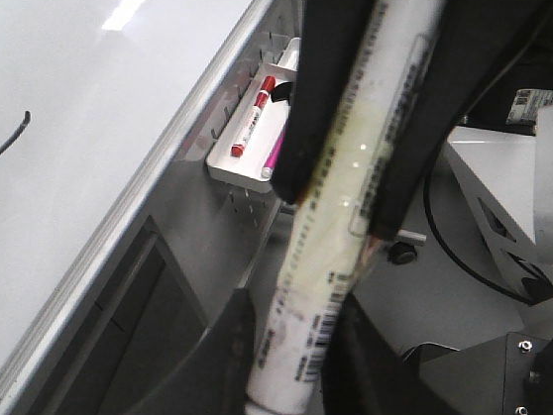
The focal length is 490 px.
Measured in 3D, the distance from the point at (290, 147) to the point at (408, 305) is 49 in.
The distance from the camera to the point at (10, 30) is 14 in.
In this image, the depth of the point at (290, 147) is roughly 4 in.
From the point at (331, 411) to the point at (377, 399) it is 1 in.
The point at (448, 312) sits 49 in from the camera.
